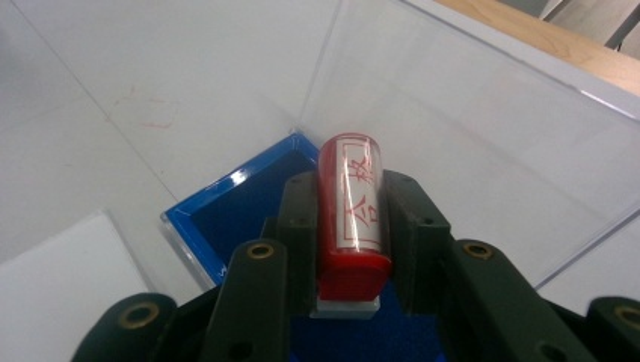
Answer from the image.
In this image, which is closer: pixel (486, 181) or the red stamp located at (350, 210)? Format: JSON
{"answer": "red stamp located at (350, 210)"}
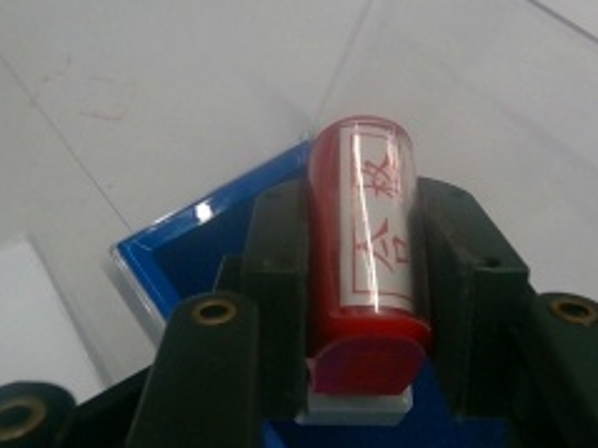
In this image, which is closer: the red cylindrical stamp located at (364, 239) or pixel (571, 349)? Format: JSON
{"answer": "pixel (571, 349)"}
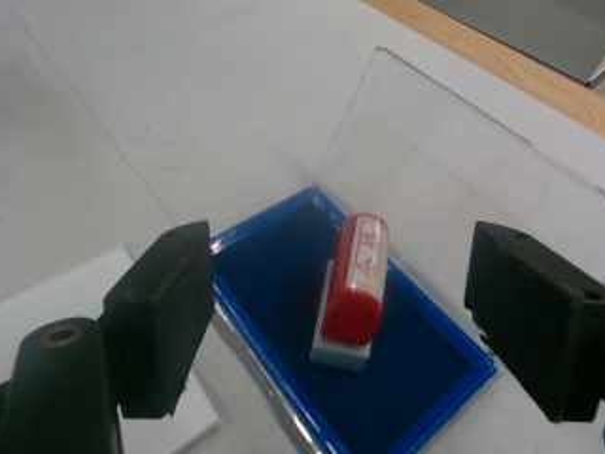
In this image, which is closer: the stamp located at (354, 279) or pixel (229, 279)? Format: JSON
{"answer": "stamp located at (354, 279)"}
